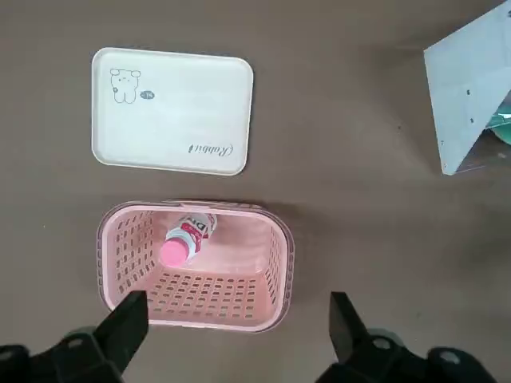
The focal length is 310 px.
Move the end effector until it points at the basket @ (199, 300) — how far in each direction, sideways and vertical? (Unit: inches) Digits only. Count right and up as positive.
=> [-4.1, -7.5]
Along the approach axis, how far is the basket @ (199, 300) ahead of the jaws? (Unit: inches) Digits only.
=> 15.2
